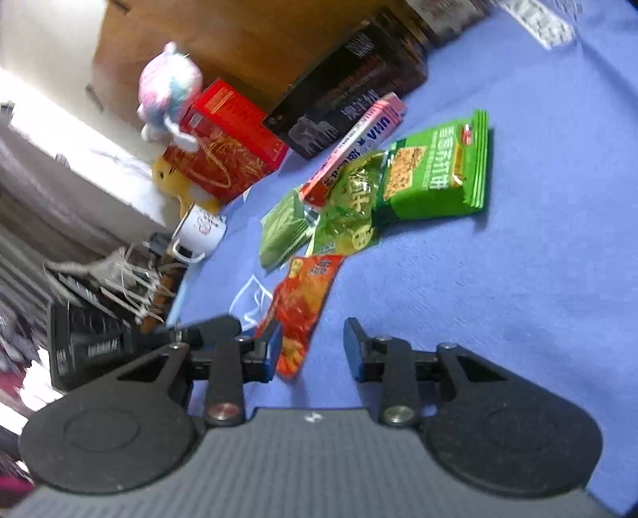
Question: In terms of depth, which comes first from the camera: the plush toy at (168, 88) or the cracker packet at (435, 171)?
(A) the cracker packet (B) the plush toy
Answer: A

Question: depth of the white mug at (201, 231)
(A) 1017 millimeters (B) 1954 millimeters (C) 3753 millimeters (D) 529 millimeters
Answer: D

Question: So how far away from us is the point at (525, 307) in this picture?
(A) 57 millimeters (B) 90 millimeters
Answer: B

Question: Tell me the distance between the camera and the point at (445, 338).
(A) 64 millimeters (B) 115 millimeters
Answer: B

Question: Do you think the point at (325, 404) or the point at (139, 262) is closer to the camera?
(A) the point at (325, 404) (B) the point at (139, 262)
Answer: A

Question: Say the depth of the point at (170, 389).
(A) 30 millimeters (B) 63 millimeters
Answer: B

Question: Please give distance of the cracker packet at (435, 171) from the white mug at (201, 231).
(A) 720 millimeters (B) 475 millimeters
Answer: B

